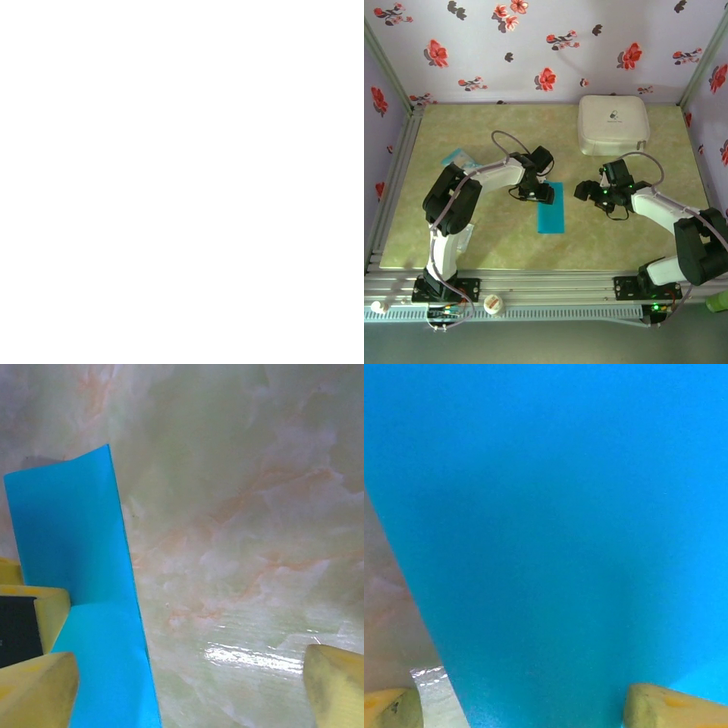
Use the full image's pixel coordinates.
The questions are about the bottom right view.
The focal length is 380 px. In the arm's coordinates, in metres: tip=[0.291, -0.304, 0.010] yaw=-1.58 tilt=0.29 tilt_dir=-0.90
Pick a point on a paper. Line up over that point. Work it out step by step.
Paper: pixel (590, 520)
Going straight down, the gripper lands at: (517, 677)
Error right in the picture ≈ 0.016 m
Error up in the picture ≈ 0.040 m
Picture right, in the arm's axes = (cos(yaw), sin(yaw)) = (cos(-1.58), sin(-1.58)) = (-0.009, -1.000)
Picture up, in the arm's axes = (-sin(yaw), cos(yaw)) = (1.000, -0.009)
Move = error right × picture right + error up × picture up = 0.016 × (-0.009, -1.000) + 0.040 × (1.000, -0.009) = (0.040, -0.016) m
Target = tip + move = (0.291, -0.304) + (0.040, -0.016) = (0.331, -0.320) m
Distance to move = √(0.040² + (-0.016)²) = 0.043 m
Lined up to begin with (within 0.02 m)? 0.043 ≥ 0.02, so no
